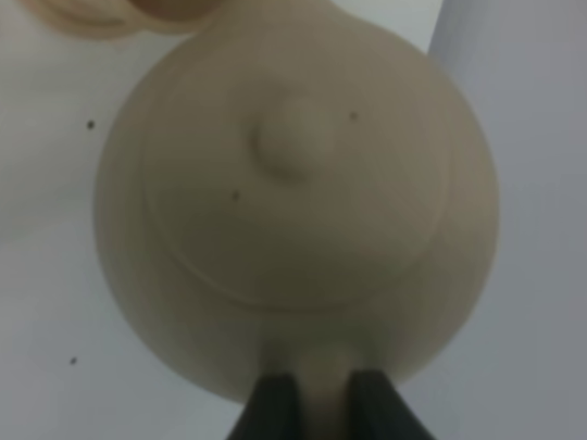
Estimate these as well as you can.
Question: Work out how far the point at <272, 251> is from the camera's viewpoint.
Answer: about 15.1 cm

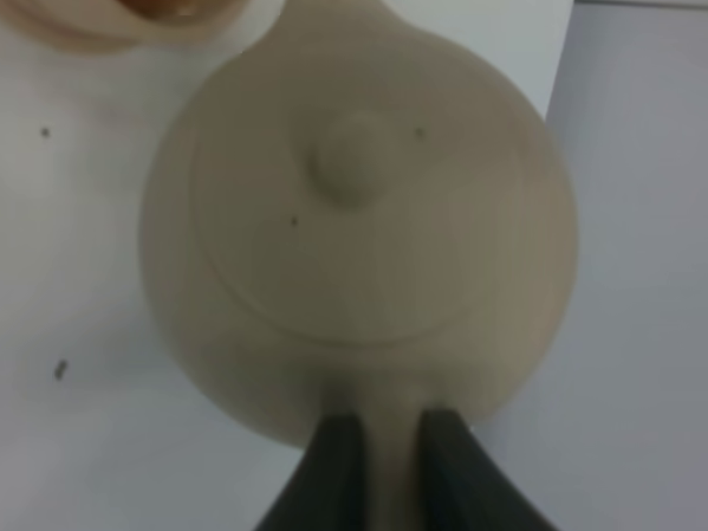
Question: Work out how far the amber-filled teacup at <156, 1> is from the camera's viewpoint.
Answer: about 20.5 cm

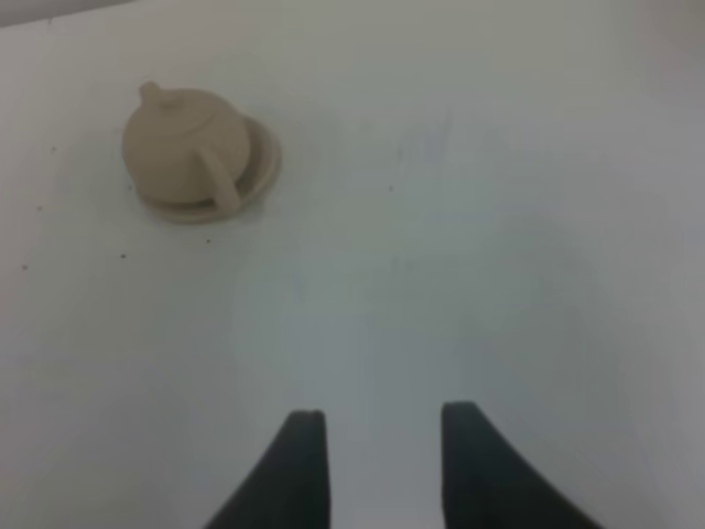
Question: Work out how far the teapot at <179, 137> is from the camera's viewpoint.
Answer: about 44.7 cm

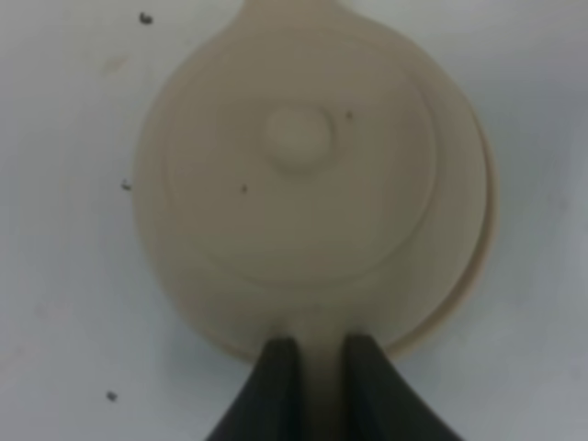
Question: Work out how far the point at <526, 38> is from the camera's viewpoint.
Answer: about 18.7 cm

